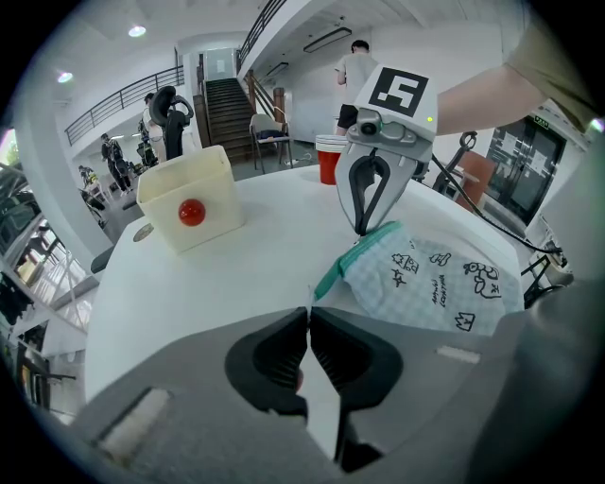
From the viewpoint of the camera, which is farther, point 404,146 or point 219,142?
point 219,142

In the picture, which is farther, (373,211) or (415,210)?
(415,210)

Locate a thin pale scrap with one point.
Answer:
(309, 295)

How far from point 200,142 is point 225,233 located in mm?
2724

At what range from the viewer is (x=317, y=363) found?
0.08 metres

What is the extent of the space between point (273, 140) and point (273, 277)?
1.96 metres

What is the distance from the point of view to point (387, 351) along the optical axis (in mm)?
44

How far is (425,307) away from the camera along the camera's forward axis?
8.5 centimetres

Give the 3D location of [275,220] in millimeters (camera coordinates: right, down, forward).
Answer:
(-44, -25, 211)

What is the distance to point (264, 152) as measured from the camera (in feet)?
8.45

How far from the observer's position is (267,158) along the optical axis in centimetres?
246.8

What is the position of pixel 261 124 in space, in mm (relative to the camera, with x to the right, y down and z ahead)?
(-573, -1508, 1559)

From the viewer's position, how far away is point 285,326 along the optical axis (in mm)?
72

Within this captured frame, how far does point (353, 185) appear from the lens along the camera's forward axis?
0.16 metres

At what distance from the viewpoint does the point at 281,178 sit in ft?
1.13

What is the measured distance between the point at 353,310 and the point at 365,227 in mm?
88

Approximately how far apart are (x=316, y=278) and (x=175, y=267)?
0.17m

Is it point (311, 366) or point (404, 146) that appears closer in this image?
point (311, 366)
